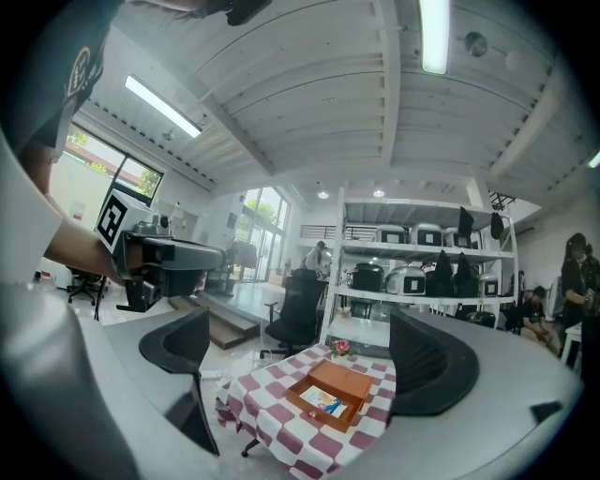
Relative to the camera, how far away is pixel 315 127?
1549mm

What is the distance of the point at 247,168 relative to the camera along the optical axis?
2.585 m

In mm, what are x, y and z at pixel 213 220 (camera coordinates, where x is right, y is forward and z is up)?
(-2211, 3355, 484)

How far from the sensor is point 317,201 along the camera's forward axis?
6.353m

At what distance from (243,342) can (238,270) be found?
115.59 inches

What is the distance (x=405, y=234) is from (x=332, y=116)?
1555 mm

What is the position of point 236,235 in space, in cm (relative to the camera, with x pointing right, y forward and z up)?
(-192.3, 422.2, 11.2)

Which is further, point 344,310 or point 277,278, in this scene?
point 277,278

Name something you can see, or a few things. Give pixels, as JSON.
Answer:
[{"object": "container", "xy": [348, 378]}]

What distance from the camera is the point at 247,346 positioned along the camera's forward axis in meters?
1.553

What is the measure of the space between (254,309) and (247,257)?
7.379 feet

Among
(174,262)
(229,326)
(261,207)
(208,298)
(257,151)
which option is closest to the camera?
(174,262)

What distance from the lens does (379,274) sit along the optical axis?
46.00 inches

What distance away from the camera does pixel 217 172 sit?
2762 mm

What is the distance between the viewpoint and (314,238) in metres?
6.194

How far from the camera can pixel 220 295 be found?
284.6cm

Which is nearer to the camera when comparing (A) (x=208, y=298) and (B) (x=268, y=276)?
(A) (x=208, y=298)

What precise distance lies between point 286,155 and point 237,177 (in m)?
1.403
